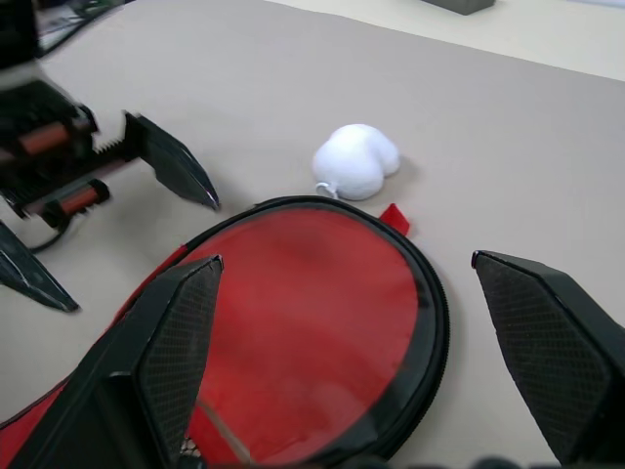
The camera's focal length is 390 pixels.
Input: If you measured from the camera, would the spot at pixel 30,259 or the spot at pixel 549,281 be closer?
Output: spot at pixel 549,281
Input: If you measured from the camera, would the spot at pixel 62,190 or the spot at pixel 505,257 be closer?
Output: spot at pixel 505,257
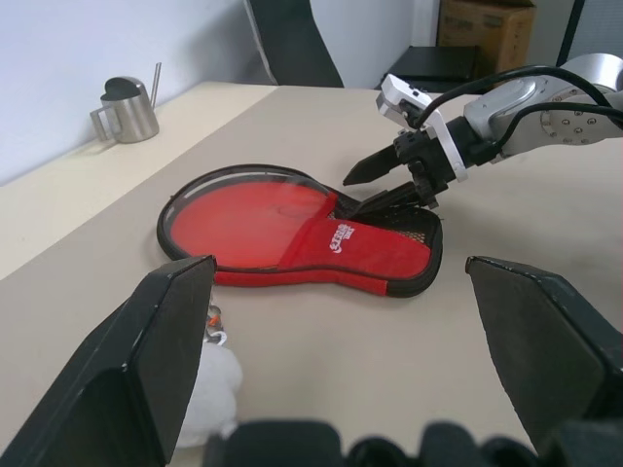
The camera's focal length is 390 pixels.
Input: If you measured from the camera, would the spot at pixel 372,160 or the spot at pixel 522,124 be closer?
Output: spot at pixel 522,124
Input: If you measured from the camera, would the spot at pixel 239,92 or the spot at pixel 417,231 be closer?
Output: spot at pixel 417,231
